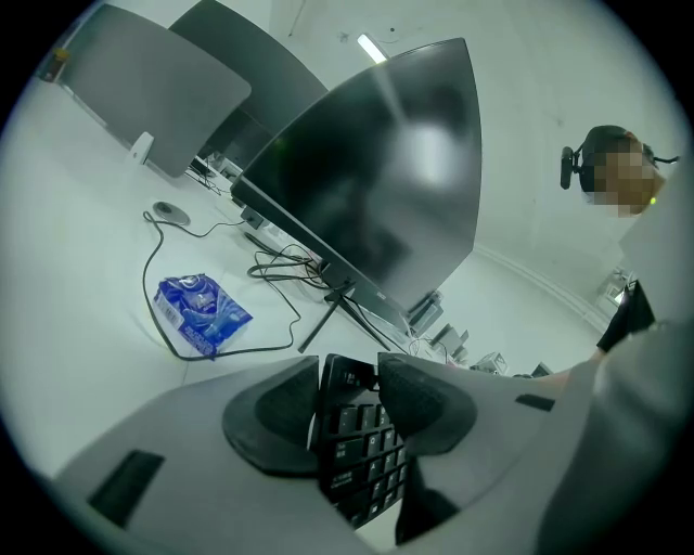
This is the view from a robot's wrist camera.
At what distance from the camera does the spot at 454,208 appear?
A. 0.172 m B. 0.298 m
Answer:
B
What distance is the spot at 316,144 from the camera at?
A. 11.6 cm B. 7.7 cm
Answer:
A
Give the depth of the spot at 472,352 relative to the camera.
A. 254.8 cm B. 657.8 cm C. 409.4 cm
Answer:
A
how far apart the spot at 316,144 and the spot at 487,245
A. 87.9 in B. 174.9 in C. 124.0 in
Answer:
B
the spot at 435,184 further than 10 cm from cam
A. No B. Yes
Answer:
B
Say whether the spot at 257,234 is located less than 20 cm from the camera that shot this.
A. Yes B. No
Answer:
B
